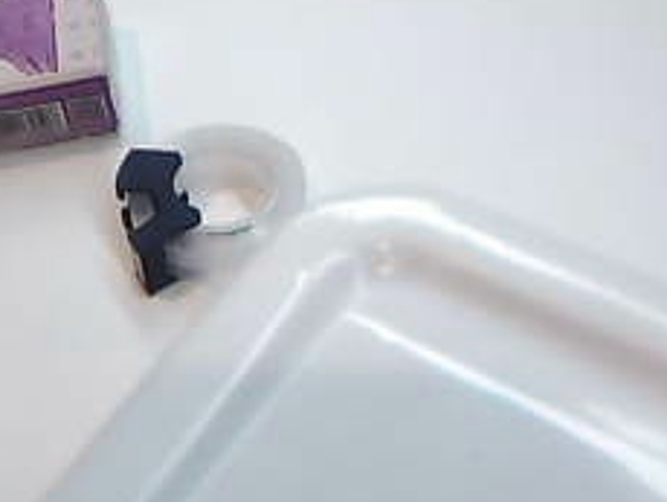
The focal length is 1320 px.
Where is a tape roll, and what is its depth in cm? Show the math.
Position in the image: (242, 175)
Edge pixels: (192, 200), (305, 194)
Span in the image = sqrt((305 - 192)^2 + (200 - 194)^2) = 113 px
Physical span: about 3.1 cm
Distance = focal length * physical span / span in the image = 1320 * 3.1 / 113 = 36.2 cm
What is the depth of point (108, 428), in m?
0.317
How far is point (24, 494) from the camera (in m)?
0.306
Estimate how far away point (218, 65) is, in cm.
40.6
